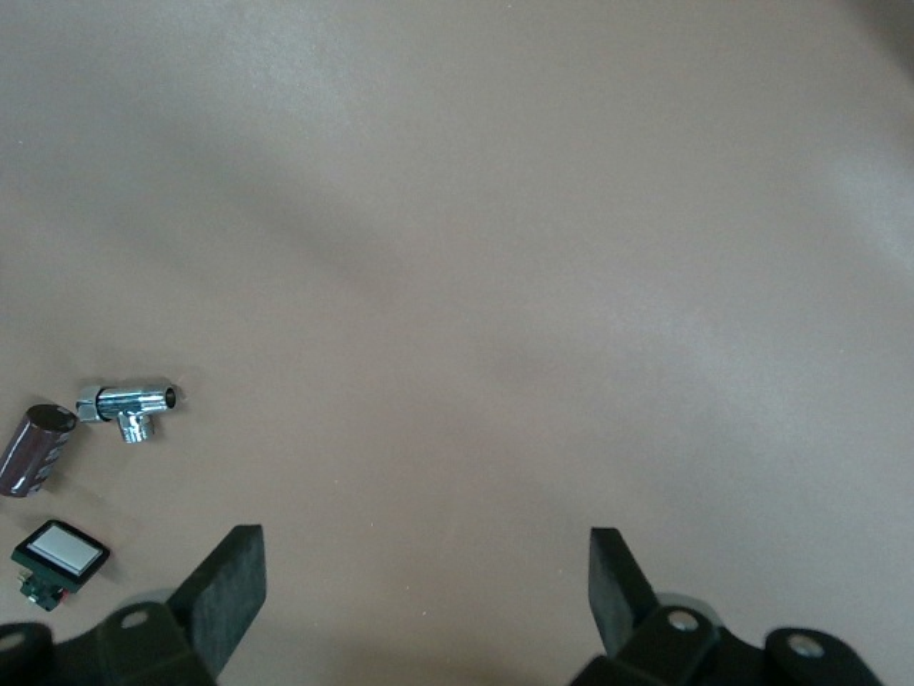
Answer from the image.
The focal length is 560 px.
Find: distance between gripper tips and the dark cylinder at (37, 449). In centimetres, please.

Roughly 34.3 cm.

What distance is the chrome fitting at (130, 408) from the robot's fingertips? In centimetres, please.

Roughly 29.2 cm.

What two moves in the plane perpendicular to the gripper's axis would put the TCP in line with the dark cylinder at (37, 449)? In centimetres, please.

Left: 27.5 cm and down: 2.3 cm.

